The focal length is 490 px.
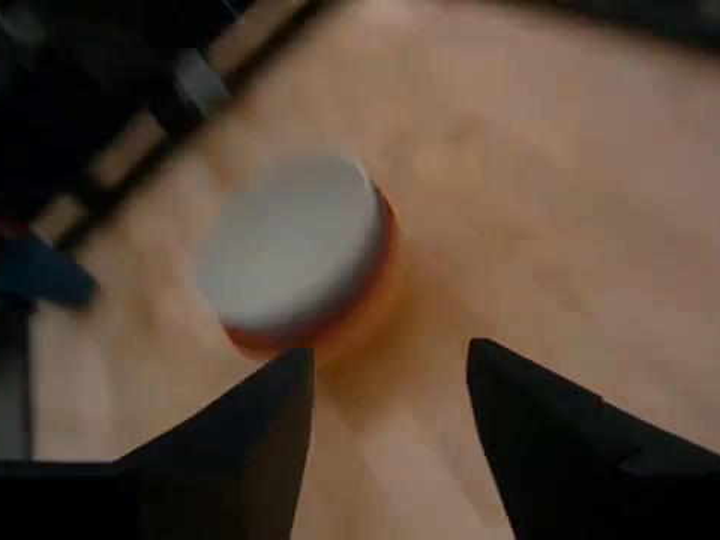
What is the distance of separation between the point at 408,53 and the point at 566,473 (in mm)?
535

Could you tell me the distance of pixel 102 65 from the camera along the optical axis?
2.111 ft

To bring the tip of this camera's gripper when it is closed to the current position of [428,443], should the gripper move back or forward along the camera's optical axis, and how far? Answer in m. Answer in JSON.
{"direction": "forward", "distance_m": 0.209}

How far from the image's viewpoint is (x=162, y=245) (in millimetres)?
581

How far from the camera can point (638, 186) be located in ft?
1.103

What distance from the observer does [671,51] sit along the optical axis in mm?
375

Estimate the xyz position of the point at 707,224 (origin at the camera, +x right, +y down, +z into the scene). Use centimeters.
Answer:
(21.1, -2.8, 30.3)

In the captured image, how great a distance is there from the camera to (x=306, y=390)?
92 millimetres

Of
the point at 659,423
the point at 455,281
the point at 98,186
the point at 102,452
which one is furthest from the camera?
the point at 98,186

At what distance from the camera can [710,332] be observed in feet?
0.901

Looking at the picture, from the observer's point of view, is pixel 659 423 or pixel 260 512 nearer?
pixel 260 512

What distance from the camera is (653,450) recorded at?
0.059 meters

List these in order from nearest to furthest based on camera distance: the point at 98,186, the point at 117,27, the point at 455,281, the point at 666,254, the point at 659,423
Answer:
the point at 659,423
the point at 666,254
the point at 455,281
the point at 117,27
the point at 98,186

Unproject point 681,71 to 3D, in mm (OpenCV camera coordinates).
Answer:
(235, -145, 363)

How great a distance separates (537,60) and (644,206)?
0.182 m

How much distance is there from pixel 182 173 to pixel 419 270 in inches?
15.74

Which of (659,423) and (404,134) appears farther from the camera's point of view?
(404,134)

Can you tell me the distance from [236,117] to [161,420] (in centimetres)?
39.6

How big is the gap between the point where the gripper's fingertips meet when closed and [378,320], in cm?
27.4

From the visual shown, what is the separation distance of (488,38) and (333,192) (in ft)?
0.895

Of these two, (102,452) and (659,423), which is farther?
(102,452)

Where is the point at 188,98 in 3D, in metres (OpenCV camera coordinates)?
(-0.255, -0.254, 0.715)

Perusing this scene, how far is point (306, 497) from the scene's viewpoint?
1.108ft

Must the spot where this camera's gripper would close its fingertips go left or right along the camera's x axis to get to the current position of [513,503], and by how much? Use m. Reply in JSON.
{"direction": "right", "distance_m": 0.020}

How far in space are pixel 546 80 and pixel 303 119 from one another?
0.878ft

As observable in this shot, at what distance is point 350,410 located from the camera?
1.167 ft

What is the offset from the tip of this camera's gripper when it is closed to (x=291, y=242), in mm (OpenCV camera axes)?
(-52, -38, 214)
